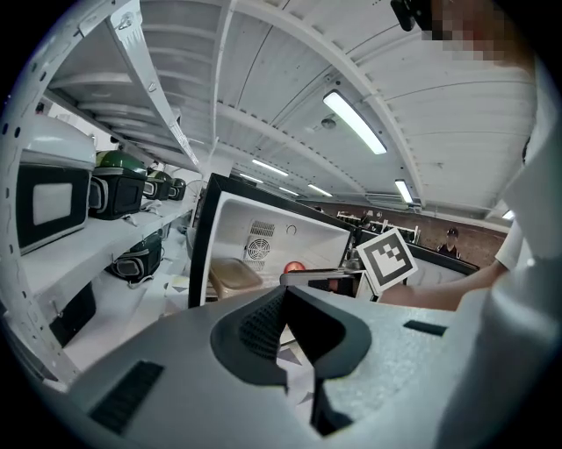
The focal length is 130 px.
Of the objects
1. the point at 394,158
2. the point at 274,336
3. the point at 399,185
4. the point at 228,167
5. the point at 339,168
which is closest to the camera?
the point at 274,336

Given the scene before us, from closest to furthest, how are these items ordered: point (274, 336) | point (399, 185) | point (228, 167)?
1. point (274, 336)
2. point (399, 185)
3. point (228, 167)

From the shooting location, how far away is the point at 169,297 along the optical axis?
403 mm

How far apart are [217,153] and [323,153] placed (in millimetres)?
3339

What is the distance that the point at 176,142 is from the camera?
1.543 feet

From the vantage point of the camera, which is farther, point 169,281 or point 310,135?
point 310,135

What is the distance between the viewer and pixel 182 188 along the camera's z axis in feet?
4.247

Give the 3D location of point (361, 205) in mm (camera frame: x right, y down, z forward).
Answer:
(2785, -567, 4251)

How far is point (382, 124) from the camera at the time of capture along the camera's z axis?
1.385m

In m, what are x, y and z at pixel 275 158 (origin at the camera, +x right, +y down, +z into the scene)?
(-0.210, -1.933, 3.797)

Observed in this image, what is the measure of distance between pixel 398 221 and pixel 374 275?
4783 millimetres

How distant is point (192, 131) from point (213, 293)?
1.747m

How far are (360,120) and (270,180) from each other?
3334 millimetres

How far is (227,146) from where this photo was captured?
143.72 inches

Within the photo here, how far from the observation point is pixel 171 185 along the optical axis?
1092 mm

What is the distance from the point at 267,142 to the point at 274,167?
0.968 m

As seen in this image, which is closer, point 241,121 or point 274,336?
point 274,336

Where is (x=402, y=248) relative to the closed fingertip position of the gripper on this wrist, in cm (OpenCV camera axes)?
(14.4, -1.9, 2.2)

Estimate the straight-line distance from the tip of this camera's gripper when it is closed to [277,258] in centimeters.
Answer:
42.2

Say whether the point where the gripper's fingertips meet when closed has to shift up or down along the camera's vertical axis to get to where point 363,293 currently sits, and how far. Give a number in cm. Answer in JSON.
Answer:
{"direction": "down", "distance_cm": 3.4}

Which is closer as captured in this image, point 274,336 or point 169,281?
point 274,336

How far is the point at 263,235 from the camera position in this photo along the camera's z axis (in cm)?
47.2

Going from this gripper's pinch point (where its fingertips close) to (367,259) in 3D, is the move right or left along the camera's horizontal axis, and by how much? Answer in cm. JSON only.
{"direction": "right", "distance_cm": 9.7}

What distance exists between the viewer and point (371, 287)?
0.130 m

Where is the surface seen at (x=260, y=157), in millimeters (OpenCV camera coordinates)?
(-681, -2012, 3869)

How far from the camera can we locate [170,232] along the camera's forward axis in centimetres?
133.1

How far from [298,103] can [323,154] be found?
153.7 centimetres
